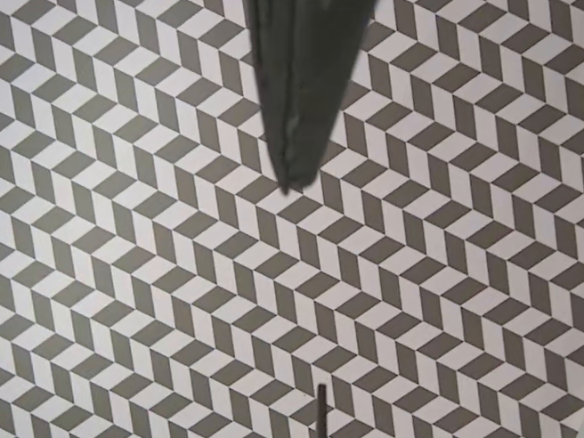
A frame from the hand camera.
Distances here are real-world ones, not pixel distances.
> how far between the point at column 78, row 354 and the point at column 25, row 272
8.5 centimetres
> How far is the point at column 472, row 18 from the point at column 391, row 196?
15.3 centimetres
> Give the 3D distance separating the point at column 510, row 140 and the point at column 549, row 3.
10.8 centimetres
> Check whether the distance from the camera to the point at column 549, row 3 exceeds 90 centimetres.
no
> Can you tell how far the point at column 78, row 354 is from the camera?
53.2 centimetres
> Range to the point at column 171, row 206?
53.3 centimetres
